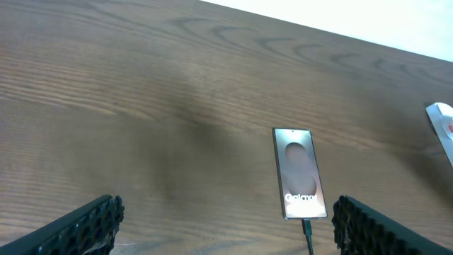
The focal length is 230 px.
Tell me how long the phone at (299, 179) is, end to end. Roughly is fine.
=> approx. 0.16 m
What's the distance from my viewpoint to the phone at (299, 179)? Roughly is fine.
=> approx. 0.40 m
